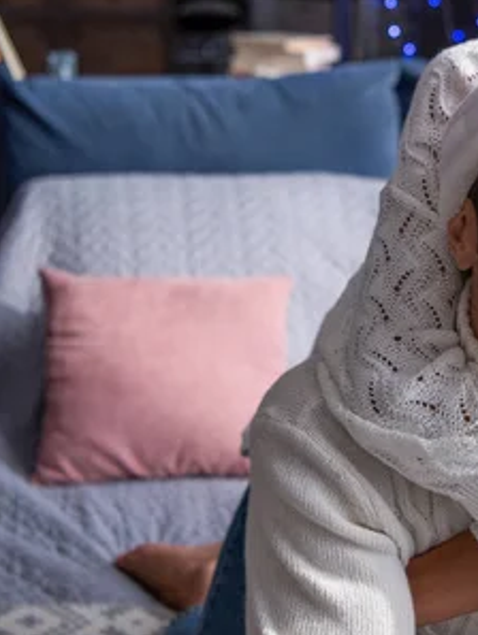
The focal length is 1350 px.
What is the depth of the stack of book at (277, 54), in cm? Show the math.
Endpoints: (229, 52), (341, 57)
Real size ≈ 25.0 cm
Apparent size = √((341 − 229)² + (57 − 52)²) = 112 px
Depth = focal length × real size / apparent size = 1350 × 25.0 / 112 = 301.3 cm
